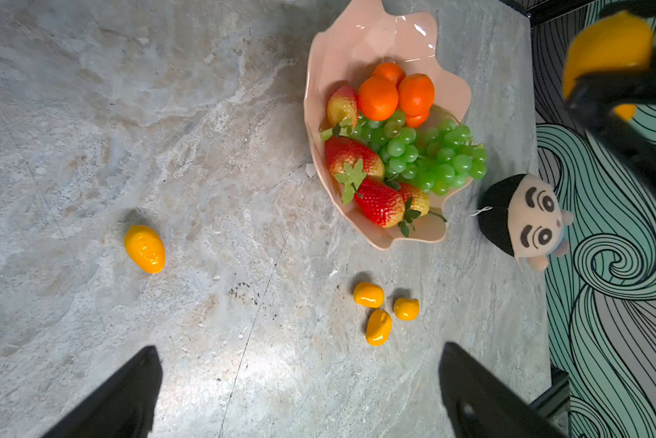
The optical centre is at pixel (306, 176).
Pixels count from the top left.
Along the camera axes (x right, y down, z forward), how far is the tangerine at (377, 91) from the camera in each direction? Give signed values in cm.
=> (7.8, -9.0, 30.8)
